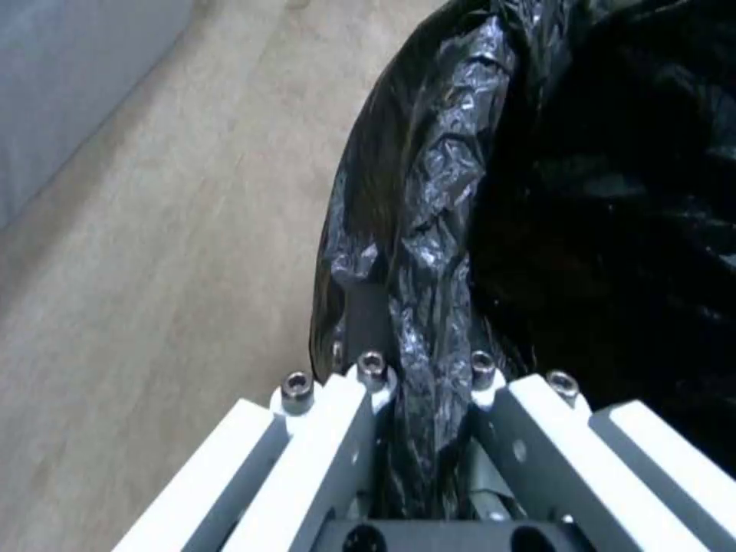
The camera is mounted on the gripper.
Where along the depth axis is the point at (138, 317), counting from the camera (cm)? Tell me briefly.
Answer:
That's 43.6 centimetres.
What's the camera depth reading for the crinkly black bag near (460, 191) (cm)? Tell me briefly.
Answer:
Roughly 10.5 centimetres from the viewpoint.
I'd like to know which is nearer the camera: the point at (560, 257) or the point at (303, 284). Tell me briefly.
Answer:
Going with the point at (560, 257).
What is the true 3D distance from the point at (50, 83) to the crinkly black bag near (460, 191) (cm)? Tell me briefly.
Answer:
Best guess: 48.2 centimetres.
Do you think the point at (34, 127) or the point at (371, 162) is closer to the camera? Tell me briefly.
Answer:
The nearer one is the point at (371, 162).
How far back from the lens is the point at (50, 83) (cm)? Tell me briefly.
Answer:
Depth: 39.4 centimetres.
